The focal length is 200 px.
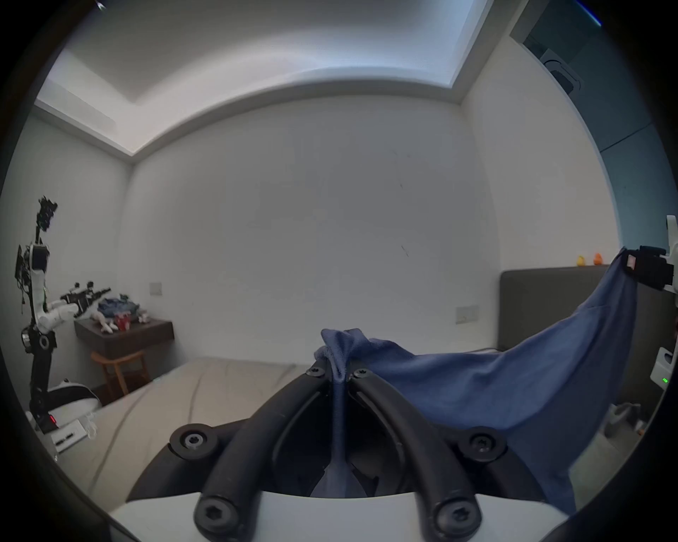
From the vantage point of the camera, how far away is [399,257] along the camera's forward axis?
1046 mm

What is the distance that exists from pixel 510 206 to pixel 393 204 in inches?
28.60

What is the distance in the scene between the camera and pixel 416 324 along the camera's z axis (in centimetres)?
103.7

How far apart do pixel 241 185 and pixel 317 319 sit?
3.088 ft

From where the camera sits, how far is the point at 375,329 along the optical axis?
1.045 metres

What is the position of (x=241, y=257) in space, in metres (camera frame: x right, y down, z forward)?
(-0.570, -0.085, 1.081)

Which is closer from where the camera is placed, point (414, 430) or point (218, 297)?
point (414, 430)

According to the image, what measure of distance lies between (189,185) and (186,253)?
514mm

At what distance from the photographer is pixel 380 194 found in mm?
1054

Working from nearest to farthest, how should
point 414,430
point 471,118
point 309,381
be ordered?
point 414,430 → point 309,381 → point 471,118

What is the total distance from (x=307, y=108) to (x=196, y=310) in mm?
1564

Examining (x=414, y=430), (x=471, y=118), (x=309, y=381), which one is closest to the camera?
(x=414, y=430)

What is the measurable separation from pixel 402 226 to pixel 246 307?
38.94 inches

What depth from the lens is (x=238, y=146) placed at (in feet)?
3.611

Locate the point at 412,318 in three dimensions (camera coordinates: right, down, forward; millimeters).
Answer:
(400, 257, 1038)

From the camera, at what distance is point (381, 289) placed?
1047 mm

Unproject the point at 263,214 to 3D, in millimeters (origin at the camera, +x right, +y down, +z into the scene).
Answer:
(-434, -330, 1077)

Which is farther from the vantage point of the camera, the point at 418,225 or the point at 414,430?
the point at 418,225

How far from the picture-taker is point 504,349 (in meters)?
0.879

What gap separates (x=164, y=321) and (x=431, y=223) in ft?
6.226

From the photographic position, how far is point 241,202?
1087 mm

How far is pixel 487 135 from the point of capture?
88.0 centimetres
